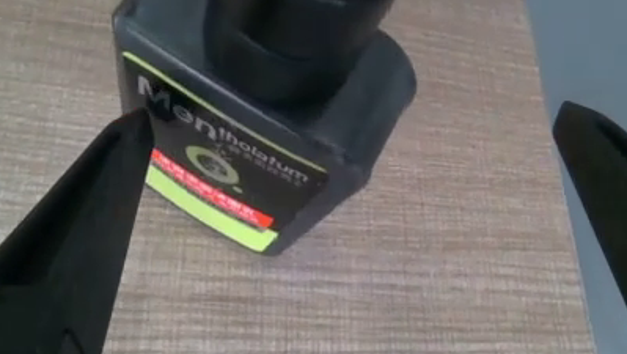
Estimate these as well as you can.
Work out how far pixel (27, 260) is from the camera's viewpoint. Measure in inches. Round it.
3 inches
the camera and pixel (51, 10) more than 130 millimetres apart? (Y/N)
Y
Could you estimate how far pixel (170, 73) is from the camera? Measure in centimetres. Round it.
10 centimetres
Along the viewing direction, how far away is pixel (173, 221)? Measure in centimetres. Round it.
20 centimetres
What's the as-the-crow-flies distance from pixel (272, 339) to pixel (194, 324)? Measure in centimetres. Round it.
3 centimetres
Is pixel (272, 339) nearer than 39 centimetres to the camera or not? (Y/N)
Y
